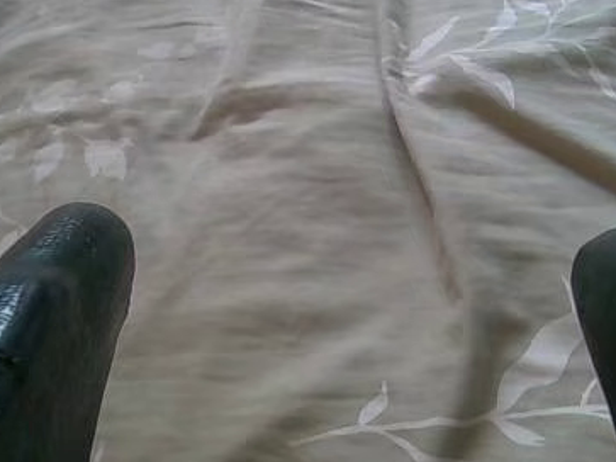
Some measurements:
[request] Find the distance between the bare sheet near <318, 236> and the camera. (Unit: centimeters) Just the number.
[reply] 36.0
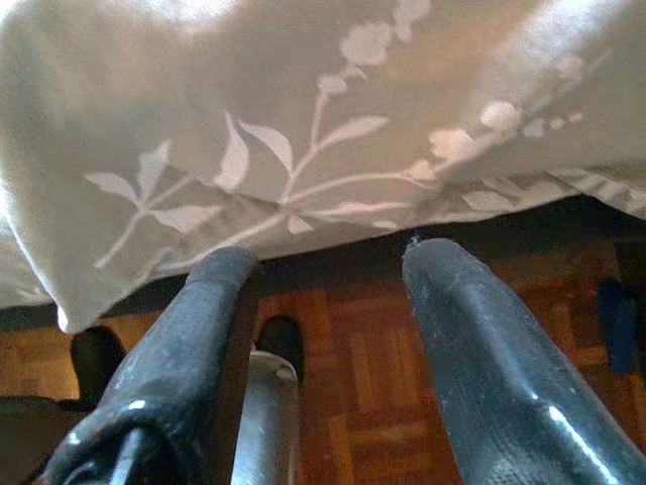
[request] Find the distance between the spot at <126, 178> and the camera. (Unit: centimeters) Just the number.
[reply] 19.1
